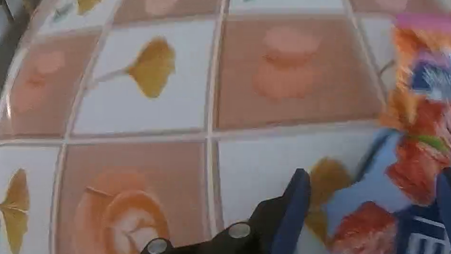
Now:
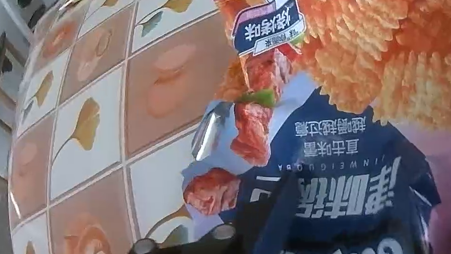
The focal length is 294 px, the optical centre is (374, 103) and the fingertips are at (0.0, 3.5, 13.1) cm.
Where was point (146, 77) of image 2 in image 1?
[252, 48]
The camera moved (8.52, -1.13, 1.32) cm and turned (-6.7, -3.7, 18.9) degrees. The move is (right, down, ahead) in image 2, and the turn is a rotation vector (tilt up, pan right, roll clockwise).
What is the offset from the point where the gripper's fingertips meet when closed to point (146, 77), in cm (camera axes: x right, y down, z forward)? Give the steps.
Same point in image 1: (252, 48)
Lens distortion: too large to triangulate
Depth by eye ≈ 16.3 cm
Right of the camera ≈ -16.4 cm
Down from the camera ≈ -1.9 cm
From the fingertips = (right, down, depth) − fingertips = (-16.4, -1.9, 16.3) − (0.0, 3.5, 13.1) = (-16.4, -5.4, 3.2) cm
Between the fingers? no
